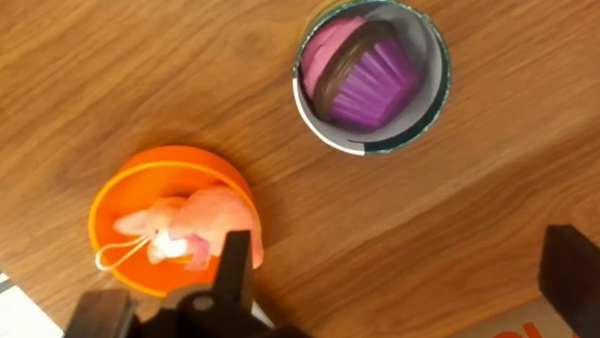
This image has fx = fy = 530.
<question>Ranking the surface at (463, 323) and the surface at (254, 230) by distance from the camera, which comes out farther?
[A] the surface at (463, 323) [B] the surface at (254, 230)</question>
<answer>[A] the surface at (463, 323)</answer>
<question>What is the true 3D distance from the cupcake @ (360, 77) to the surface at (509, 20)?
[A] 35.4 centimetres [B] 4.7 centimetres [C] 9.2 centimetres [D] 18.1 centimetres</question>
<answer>[C] 9.2 centimetres</answer>
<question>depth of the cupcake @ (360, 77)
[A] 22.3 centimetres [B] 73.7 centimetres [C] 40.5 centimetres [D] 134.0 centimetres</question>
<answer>[A] 22.3 centimetres</answer>
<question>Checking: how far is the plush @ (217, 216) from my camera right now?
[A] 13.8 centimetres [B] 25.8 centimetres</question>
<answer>[B] 25.8 centimetres</answer>
